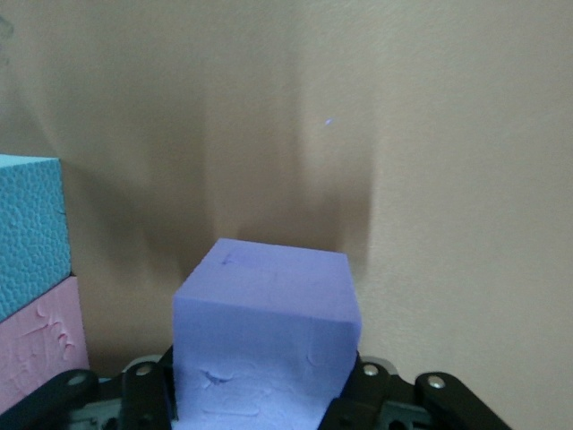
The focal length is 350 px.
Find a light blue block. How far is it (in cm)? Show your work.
Location: (34, 246)
Opposite edges: (35, 158), (35, 298)
Span in pixels = 298 - 158 = 140 px
Actual span ≈ 6.1 cm
Distance from the camera = focal length * actual span / span in pixels = 350 * 6.1 / 140 = 15.2 cm
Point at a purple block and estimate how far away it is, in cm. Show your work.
Location: (267, 324)
Opposite edges: (174, 334), (359, 334)
Span in pixels = 359 - 174 = 185 px
Actual span ≈ 5.7 cm
Distance from the camera = focal length * actual span / span in pixels = 350 * 5.7 / 185 = 10.8 cm
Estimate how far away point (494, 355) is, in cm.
18.2
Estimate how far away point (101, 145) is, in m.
0.158
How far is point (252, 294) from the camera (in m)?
0.111
